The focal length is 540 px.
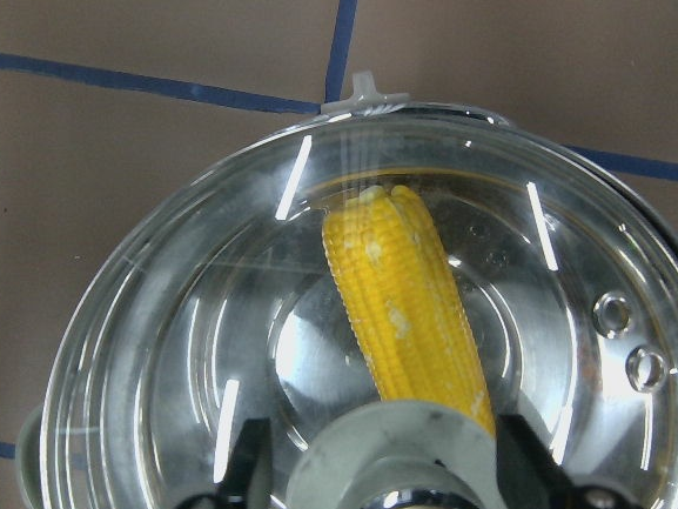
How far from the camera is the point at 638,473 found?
22.2 cm

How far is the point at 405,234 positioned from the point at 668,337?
0.351ft

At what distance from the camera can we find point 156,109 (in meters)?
0.314

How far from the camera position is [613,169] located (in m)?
0.311

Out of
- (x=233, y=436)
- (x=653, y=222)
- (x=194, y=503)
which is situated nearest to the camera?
(x=194, y=503)

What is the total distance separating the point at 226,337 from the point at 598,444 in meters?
0.181

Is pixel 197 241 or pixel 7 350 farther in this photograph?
pixel 7 350

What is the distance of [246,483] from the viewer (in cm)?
12.0

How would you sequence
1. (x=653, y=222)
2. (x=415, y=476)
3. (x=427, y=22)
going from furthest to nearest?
(x=427, y=22) > (x=653, y=222) > (x=415, y=476)

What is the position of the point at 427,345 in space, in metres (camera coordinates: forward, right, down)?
(0.234, 0.038, 0.039)

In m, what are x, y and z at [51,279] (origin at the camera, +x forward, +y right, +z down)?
(0.331, -0.174, 0.015)

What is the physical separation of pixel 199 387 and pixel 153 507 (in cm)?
5.9

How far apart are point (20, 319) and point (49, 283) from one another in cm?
3.0

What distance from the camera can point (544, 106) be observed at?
0.307 metres

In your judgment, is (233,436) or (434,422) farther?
(233,436)

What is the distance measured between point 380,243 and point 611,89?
0.181 meters

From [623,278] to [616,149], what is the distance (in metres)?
0.133

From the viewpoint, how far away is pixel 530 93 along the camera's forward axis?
1.005 feet

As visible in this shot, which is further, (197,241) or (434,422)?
(197,241)

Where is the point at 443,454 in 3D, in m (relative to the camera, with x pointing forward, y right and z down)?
(0.160, 0.031, 0.059)

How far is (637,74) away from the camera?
30.3 centimetres

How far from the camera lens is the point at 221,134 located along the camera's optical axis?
0.315 metres

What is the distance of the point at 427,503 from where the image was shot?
14.0cm
